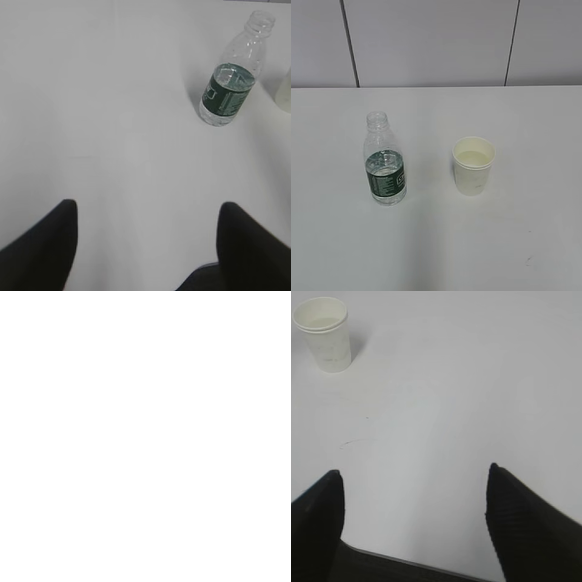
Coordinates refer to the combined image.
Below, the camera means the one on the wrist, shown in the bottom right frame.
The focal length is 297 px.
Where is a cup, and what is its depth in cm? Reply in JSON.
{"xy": [325, 333], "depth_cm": 37.4}
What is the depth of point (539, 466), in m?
0.381
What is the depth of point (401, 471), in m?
0.377
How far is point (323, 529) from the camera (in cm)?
9.6
